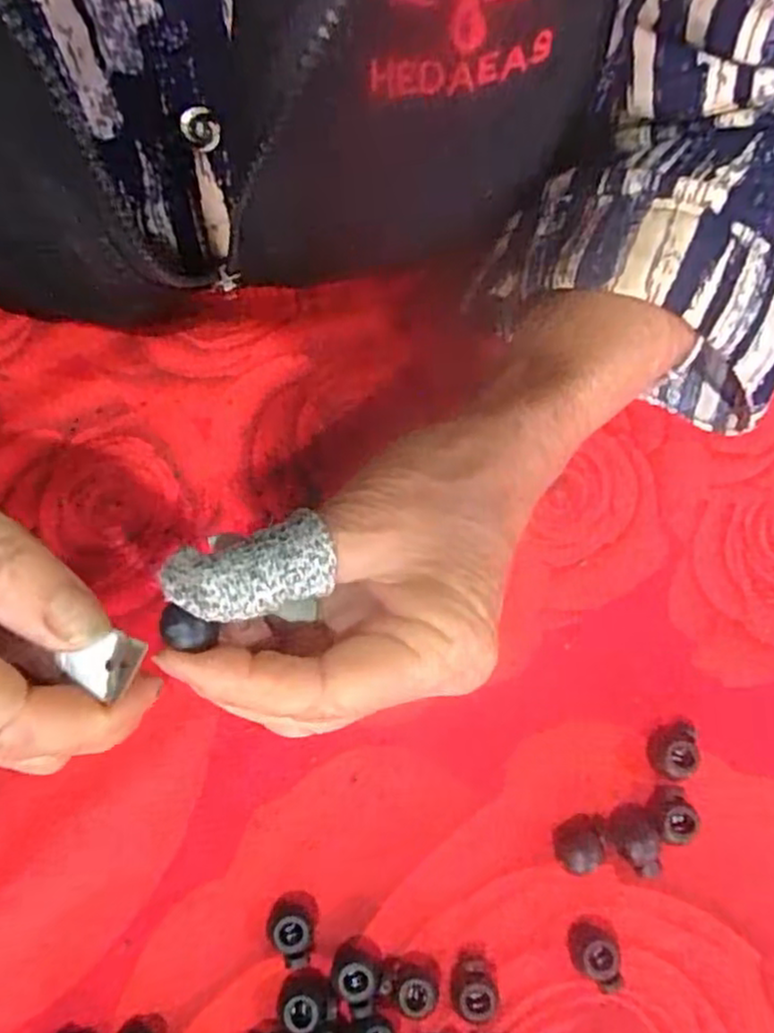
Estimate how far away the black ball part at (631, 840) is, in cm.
23.9
